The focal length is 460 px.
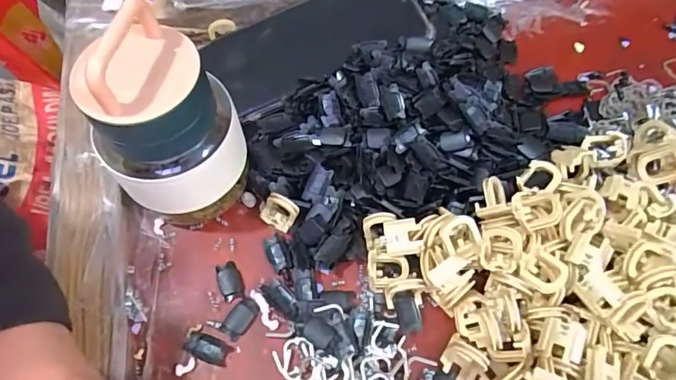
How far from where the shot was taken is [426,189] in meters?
0.285

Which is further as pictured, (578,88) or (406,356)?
(578,88)

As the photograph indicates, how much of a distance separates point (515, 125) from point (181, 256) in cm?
23.2

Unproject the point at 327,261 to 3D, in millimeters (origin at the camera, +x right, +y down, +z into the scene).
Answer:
(-7, 44, 280)

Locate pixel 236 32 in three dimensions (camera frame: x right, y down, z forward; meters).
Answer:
(-0.076, -0.119, 0.348)

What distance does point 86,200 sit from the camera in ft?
0.949

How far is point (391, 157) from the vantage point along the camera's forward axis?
0.945 ft

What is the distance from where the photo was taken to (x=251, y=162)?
0.989ft

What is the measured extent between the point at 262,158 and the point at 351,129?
6.1cm

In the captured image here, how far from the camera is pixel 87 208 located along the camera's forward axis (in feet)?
0.943

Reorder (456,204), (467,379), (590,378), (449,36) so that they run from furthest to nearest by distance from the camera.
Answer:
(449,36) > (456,204) > (467,379) > (590,378)

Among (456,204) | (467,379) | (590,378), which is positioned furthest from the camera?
(456,204)

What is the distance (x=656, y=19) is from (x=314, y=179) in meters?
0.316

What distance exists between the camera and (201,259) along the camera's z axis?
0.949 ft

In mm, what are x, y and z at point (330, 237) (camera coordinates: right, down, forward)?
(-5, 29, 284)

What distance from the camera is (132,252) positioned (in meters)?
0.290

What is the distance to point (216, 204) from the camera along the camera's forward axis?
0.930 ft

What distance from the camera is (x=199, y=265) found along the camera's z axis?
28.8 centimetres

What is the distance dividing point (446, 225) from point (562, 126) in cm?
11.3

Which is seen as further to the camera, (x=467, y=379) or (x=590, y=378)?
(x=467, y=379)

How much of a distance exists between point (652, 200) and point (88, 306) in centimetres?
33.6

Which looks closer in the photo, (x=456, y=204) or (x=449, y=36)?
(x=456, y=204)

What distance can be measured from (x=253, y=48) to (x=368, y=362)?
0.229 m
